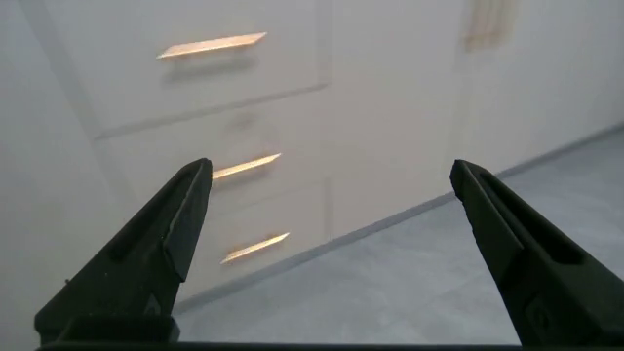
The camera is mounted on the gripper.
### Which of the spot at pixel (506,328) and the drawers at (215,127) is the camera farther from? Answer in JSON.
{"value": "spot at pixel (506,328)"}

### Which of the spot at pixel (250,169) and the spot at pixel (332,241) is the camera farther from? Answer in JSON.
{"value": "spot at pixel (332,241)"}

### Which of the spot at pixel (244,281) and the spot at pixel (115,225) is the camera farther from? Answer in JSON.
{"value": "spot at pixel (244,281)"}

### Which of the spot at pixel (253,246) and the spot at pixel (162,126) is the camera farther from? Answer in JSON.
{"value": "spot at pixel (253,246)"}

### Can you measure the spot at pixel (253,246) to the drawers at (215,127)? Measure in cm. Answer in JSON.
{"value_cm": 34.7}

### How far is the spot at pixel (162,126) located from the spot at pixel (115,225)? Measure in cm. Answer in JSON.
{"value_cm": 22.0}

